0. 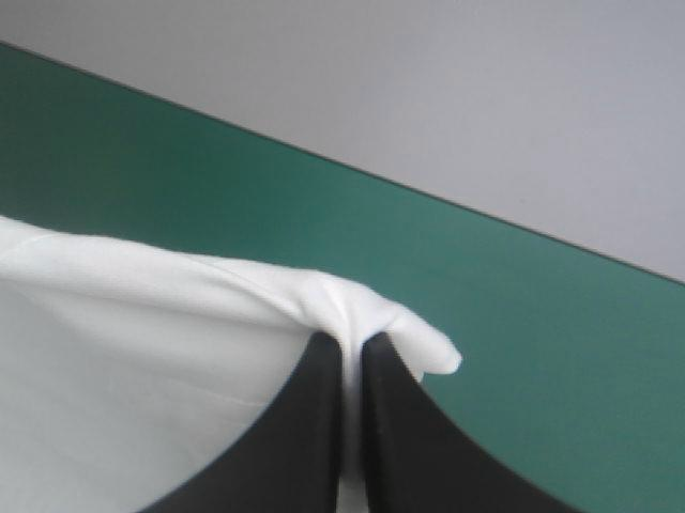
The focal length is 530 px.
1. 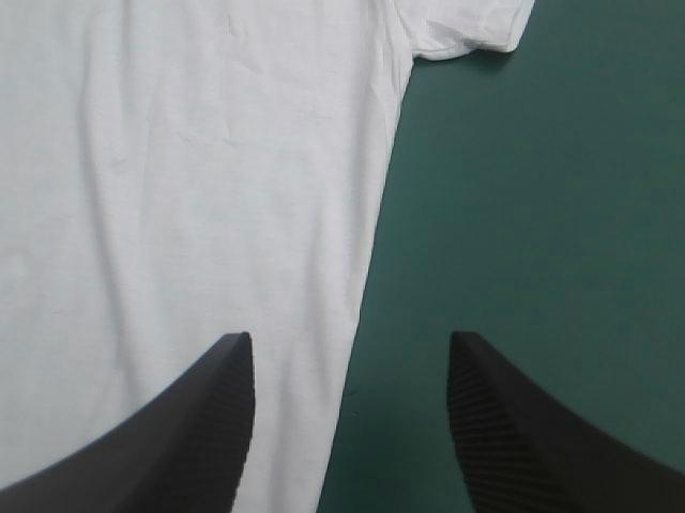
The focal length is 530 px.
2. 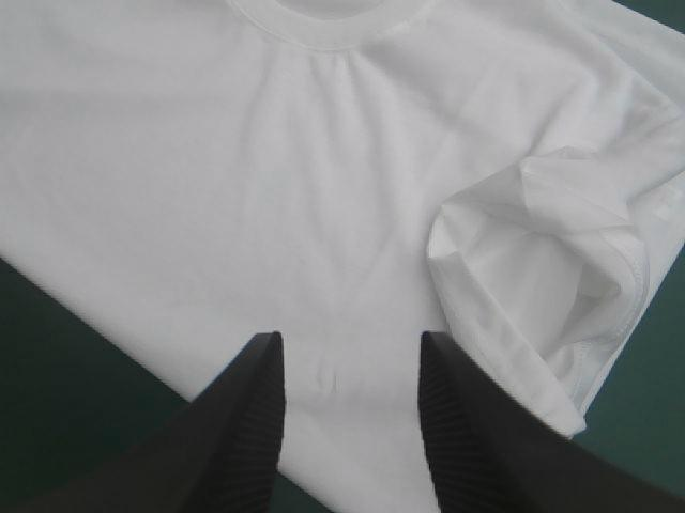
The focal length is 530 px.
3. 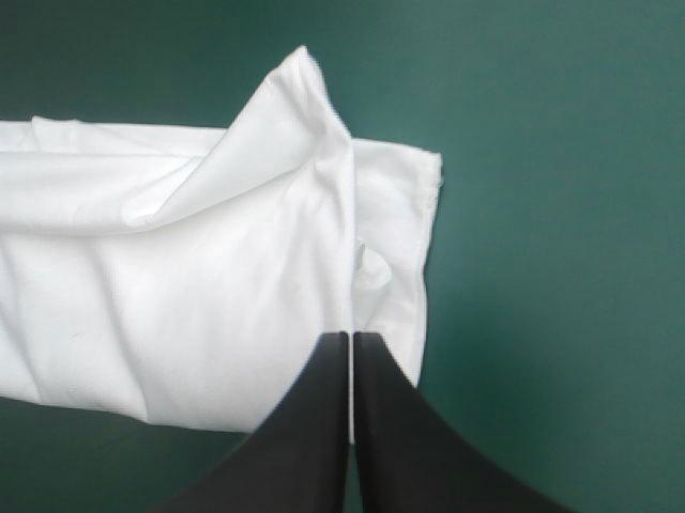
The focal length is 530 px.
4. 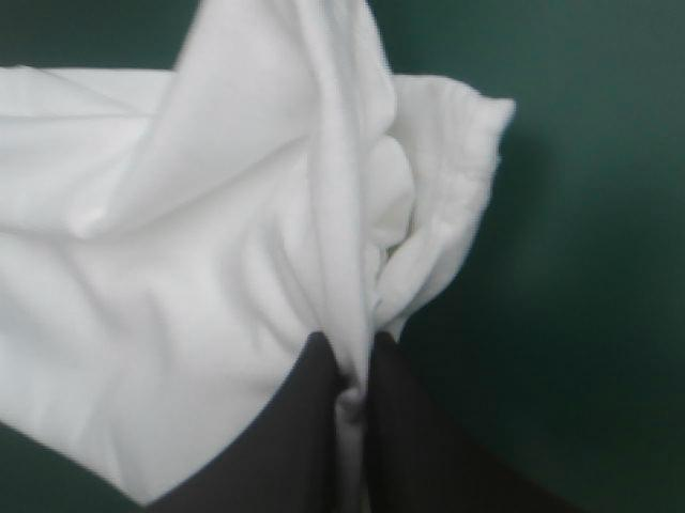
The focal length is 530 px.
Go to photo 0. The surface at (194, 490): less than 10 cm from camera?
Yes.

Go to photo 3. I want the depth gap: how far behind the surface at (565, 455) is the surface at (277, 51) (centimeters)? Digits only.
7.6

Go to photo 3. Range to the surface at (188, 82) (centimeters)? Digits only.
31.1

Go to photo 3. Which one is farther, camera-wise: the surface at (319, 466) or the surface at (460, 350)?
surface at (460, 350)

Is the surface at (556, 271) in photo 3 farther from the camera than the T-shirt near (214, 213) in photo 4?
Yes.

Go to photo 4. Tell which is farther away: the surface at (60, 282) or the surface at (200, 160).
surface at (60, 282)

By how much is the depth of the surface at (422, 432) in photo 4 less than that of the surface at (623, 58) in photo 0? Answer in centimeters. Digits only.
34.9

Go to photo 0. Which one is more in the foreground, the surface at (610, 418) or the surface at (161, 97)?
surface at (610, 418)

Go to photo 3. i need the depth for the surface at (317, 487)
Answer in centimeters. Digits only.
6.4

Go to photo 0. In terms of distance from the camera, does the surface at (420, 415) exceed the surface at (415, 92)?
No.

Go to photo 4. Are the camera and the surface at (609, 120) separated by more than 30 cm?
No.

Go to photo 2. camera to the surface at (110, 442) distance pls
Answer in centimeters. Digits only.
29.5

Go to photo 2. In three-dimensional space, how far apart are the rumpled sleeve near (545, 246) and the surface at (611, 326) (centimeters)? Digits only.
5.4

